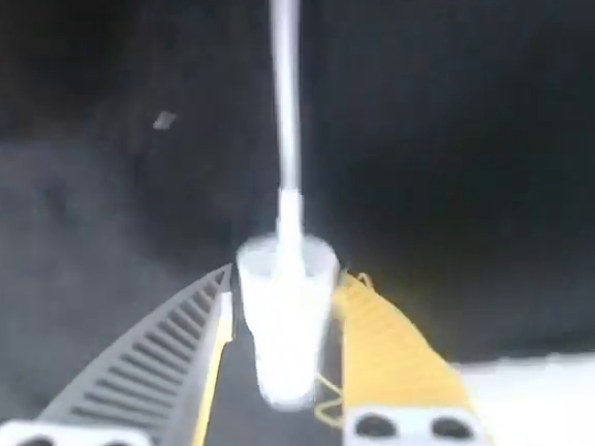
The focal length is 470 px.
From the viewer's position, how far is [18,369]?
0.493 feet

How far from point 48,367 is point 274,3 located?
0.424 feet

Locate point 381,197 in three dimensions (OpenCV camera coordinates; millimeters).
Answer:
(23, -7, 128)

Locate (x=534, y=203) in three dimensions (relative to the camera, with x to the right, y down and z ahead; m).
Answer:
(0.064, -0.005, 0.129)

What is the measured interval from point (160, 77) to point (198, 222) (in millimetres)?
39

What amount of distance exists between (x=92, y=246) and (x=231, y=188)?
44mm

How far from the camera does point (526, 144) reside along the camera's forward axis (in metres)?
0.122

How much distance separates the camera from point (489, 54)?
0.112 metres

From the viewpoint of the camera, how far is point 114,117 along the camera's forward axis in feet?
0.384

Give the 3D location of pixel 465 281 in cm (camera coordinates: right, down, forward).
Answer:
(4.9, 1.7, 14.0)

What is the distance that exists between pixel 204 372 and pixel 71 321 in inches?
2.59

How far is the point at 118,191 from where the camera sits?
4.93 inches

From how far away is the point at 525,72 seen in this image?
0.114 metres

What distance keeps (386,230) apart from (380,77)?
42 millimetres

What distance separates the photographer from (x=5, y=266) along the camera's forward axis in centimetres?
13.4

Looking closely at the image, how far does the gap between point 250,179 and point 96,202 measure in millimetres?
42

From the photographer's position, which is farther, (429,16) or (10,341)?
(10,341)

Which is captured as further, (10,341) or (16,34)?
(10,341)

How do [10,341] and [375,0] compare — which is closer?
[375,0]

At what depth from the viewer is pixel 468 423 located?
0.256 ft

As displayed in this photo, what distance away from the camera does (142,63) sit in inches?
4.39
